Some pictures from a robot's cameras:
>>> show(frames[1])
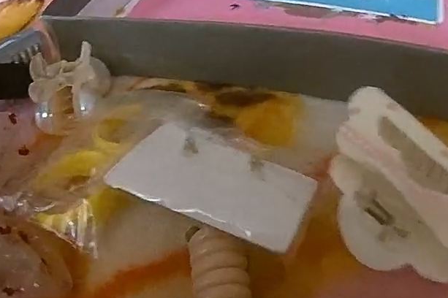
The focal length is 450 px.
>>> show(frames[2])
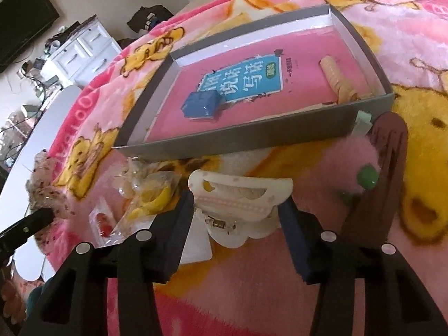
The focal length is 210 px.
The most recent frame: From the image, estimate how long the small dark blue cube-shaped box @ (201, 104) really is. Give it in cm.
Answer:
4.7
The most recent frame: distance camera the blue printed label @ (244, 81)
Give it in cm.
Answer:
26.3
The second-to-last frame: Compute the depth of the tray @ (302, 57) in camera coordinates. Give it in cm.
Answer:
17.8
